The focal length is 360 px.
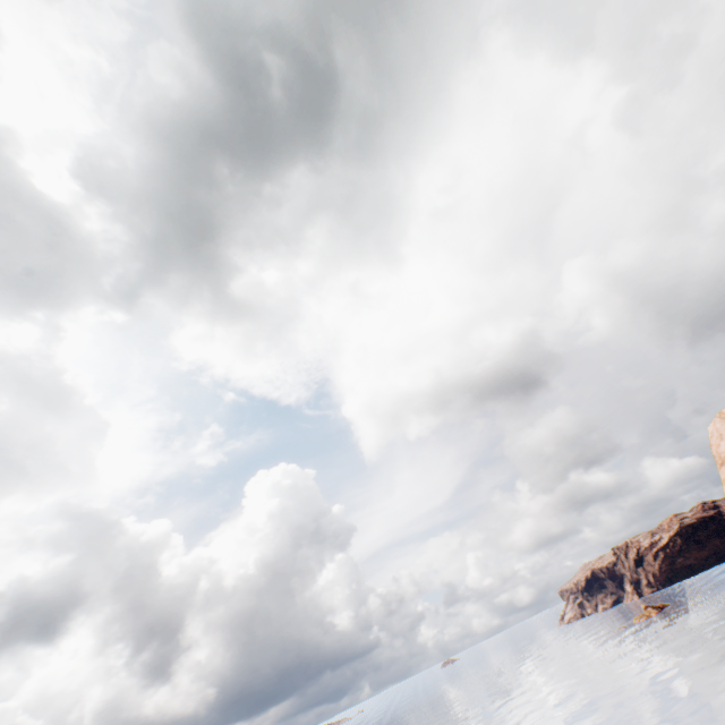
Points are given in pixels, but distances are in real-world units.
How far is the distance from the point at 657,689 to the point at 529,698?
33.3 meters

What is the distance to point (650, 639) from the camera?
210ft

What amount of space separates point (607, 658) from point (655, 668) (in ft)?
71.7

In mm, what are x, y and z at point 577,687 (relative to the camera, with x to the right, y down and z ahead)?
(34310, 51872, 57938)

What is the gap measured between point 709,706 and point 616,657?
3952 centimetres

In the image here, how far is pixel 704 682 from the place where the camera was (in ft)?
124

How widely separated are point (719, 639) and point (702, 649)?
300 cm

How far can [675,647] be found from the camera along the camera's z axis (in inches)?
2096

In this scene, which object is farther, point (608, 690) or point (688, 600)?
point (688, 600)

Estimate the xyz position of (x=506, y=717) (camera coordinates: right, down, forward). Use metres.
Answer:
(24.11, 59.27, 60.50)

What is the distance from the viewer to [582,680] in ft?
197

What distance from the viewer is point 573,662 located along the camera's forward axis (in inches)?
3009

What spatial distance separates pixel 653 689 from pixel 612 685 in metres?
10.4

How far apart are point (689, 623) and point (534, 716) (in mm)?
32250

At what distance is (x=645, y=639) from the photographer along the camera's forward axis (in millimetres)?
65938

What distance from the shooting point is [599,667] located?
2454 inches

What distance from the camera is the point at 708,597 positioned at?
73.4m

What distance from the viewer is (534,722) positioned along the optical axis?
169 feet

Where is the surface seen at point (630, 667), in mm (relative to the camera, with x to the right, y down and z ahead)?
(40094, 45689, 54250)
